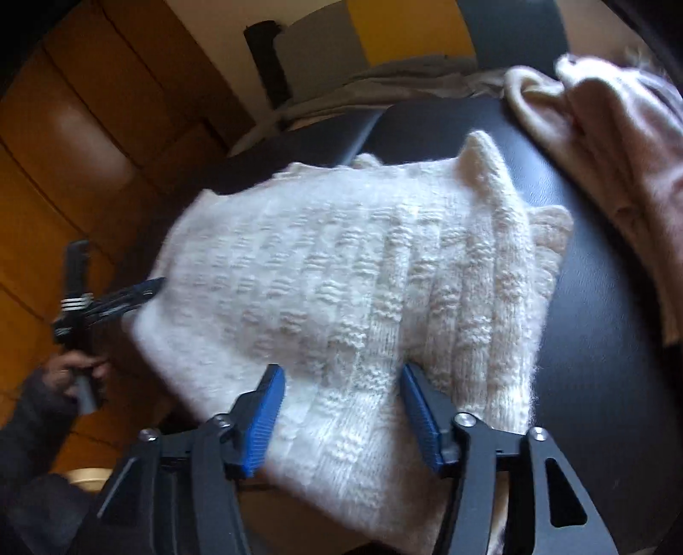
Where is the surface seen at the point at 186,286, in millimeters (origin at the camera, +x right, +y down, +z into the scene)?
(-140, -9, 210)

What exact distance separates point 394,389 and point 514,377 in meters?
0.06

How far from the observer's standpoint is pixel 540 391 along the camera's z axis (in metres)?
0.11

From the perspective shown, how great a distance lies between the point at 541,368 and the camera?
0.12 meters

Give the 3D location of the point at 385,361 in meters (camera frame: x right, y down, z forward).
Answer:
(0.022, 0.032, 0.124)

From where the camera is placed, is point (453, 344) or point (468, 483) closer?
point (468, 483)

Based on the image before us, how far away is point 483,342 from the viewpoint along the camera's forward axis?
0.327 feet

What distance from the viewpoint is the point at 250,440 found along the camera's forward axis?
0.232 feet

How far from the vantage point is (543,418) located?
10.3cm

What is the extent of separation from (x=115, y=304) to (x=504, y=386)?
0.33 meters

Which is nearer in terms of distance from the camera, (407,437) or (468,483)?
(468,483)

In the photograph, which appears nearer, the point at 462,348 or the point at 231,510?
the point at 231,510

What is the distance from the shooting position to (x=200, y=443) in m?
0.06

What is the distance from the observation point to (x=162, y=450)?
60mm

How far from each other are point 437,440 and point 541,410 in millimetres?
91

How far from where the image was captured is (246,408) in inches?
3.32
